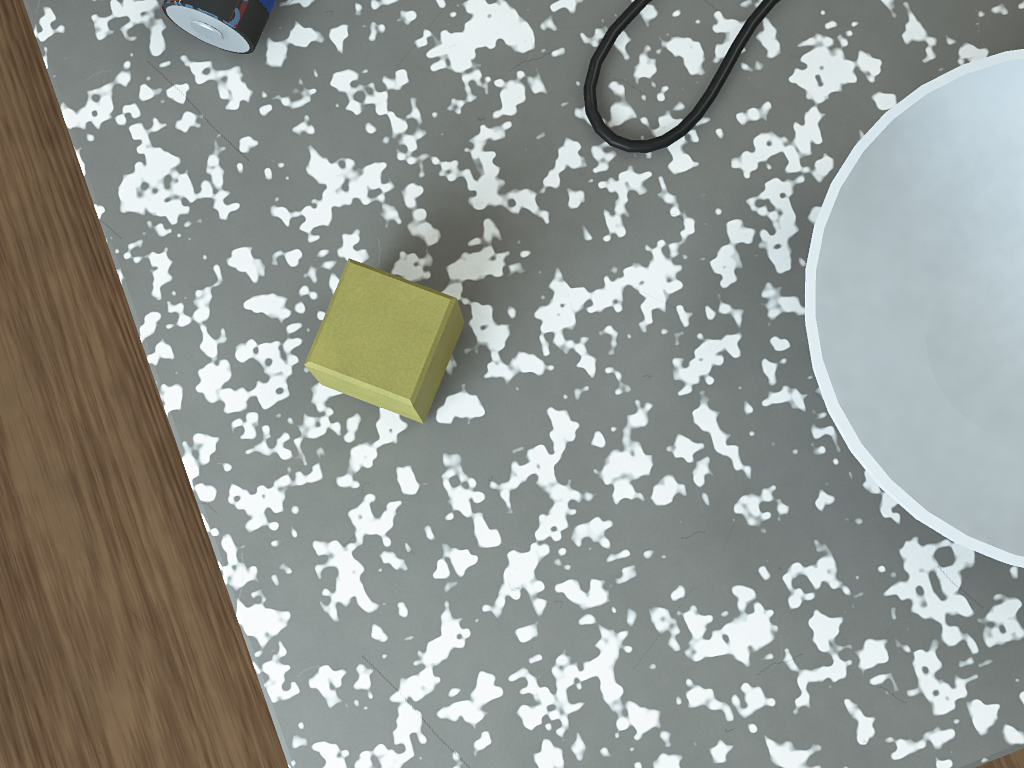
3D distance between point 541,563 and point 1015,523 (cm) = 15
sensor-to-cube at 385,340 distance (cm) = 48
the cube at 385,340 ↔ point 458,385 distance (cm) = 4
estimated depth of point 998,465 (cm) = 49
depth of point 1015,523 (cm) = 47
